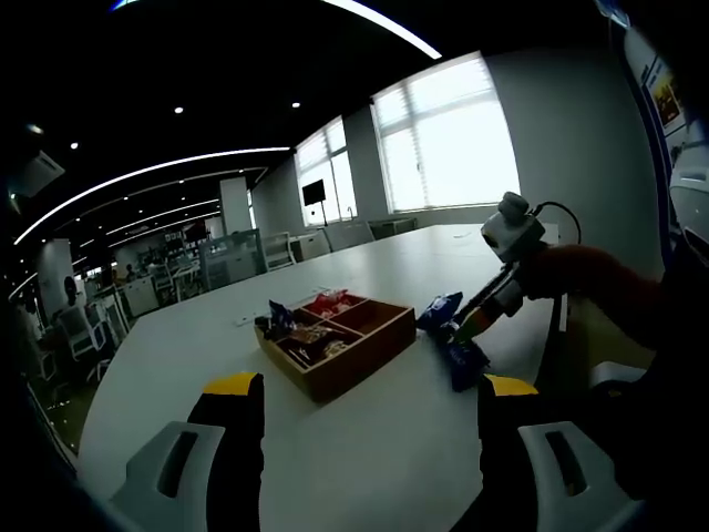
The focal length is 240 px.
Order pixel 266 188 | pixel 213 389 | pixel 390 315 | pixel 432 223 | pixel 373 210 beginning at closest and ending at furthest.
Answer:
pixel 213 389 < pixel 390 315 < pixel 432 223 < pixel 373 210 < pixel 266 188

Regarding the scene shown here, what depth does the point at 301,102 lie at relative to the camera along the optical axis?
2833 mm

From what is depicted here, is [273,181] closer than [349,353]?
No

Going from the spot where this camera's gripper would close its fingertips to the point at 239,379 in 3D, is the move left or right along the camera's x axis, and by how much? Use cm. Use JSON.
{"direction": "left", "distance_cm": 5.5}

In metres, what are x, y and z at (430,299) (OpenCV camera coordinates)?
(0.137, 0.066, 0.495)

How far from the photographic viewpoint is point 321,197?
3.54m

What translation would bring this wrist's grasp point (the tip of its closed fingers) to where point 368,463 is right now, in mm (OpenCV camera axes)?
(3, 123, 29)

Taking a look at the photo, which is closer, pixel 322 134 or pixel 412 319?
pixel 412 319

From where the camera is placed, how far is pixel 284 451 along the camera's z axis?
169 millimetres

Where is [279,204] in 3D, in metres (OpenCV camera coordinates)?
(-2.158, -1.599, 5.239)

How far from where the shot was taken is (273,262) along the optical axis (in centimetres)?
321.0

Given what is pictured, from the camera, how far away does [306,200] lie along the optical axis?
3.80m

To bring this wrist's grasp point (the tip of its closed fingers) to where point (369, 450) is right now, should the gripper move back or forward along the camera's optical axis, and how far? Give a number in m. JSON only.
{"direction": "forward", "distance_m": 0.045}

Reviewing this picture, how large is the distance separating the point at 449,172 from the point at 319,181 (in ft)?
6.81

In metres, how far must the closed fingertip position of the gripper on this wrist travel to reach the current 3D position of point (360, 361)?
0.18

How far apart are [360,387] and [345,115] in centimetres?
384.2

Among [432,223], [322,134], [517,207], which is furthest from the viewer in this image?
[322,134]

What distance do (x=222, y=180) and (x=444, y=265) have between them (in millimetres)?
5890

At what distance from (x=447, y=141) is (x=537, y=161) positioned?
104.2 cm

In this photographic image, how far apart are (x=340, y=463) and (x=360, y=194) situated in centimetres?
345.8

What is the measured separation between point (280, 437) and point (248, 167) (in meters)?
5.85

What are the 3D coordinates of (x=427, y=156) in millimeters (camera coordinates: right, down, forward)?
(698, -1333, 2451)

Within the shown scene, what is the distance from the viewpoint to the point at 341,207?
3842mm

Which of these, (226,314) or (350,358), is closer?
(350,358)

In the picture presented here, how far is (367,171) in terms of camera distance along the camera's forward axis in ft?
10.25

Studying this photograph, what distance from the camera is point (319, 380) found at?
0.809ft

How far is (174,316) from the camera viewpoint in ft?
2.04
